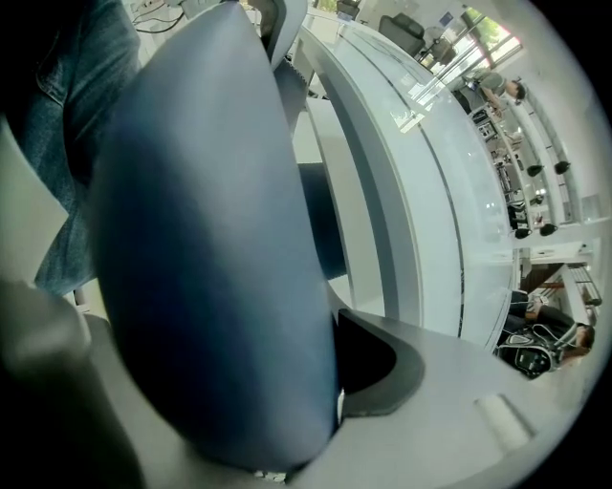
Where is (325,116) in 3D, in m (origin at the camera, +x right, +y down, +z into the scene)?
(0.059, -0.324, 0.307)

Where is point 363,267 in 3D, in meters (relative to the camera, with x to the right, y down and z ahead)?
(0.127, 0.059, 0.287)

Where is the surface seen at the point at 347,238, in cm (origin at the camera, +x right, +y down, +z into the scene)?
(9.0, -0.3, 28.7)

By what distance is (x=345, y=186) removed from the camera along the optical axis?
11.65 inches

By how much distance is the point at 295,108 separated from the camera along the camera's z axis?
13.80 inches

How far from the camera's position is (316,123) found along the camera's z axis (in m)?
0.300

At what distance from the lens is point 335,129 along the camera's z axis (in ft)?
1.009

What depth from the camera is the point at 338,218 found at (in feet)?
0.954

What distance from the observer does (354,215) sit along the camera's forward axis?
11.53 inches

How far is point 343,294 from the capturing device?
0.892 m

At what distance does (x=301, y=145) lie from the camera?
0.926 metres

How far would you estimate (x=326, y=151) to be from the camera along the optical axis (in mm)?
297
